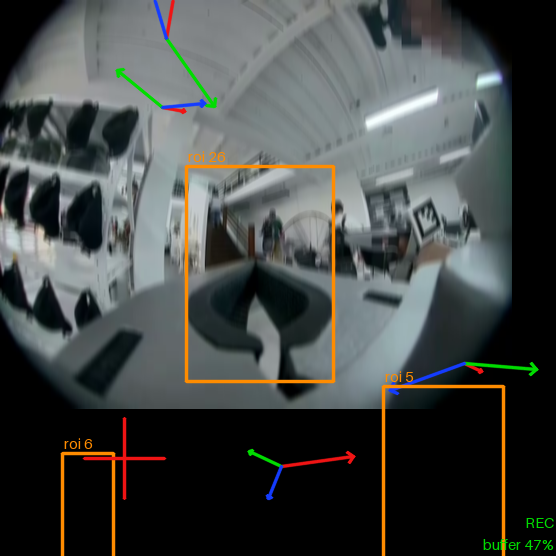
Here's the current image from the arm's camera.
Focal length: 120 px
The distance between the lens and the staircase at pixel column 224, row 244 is 4.20 m.
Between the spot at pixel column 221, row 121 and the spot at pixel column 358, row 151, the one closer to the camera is the spot at pixel column 221, row 121.
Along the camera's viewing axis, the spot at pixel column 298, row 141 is 2.08 m out.
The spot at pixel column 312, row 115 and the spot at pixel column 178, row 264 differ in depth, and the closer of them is the spot at pixel column 312, row 115.
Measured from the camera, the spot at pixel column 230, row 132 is 1.56 m away.
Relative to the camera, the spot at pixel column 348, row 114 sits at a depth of 1.32 m.
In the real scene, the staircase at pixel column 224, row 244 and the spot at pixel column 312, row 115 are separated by 4.46 m, point to point.
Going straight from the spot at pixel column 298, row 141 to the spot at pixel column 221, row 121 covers 1.46 m.
